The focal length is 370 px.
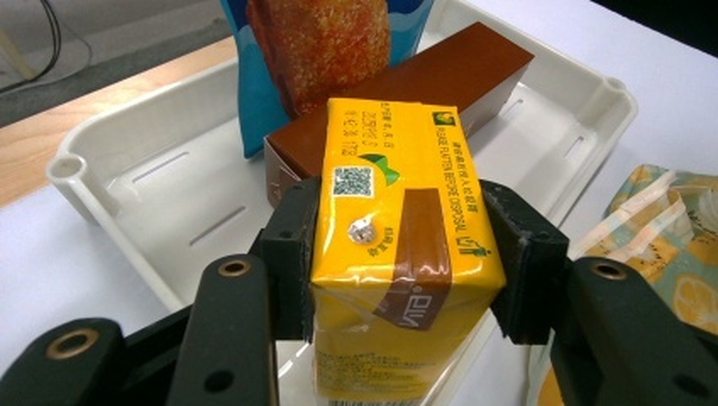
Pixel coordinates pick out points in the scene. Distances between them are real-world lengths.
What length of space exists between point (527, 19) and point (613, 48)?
94 mm

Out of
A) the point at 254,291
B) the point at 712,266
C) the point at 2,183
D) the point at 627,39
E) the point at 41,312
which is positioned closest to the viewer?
the point at 254,291

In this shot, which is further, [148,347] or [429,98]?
[429,98]

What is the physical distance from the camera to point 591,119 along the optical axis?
11.36 inches

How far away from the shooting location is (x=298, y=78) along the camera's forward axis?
0.19 m

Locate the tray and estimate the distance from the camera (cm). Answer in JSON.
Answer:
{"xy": [109, 170], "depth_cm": 20.0}

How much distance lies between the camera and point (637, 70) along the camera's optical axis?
365 mm

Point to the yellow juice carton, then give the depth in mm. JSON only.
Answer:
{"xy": [398, 246], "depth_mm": 77}

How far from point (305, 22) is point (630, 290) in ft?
0.52

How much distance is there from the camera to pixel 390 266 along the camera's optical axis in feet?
0.24

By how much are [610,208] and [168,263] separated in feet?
0.85

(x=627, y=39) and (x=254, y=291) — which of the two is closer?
(x=254, y=291)

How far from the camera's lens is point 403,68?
0.697 ft

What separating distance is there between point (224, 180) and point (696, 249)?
0.870ft

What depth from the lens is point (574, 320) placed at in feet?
0.23

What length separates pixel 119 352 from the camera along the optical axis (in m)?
0.06

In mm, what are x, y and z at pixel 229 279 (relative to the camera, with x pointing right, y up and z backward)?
(-24, -14, -67)

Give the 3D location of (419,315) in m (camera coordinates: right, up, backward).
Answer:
(0.013, -0.024, -0.080)

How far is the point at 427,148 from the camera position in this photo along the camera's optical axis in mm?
99
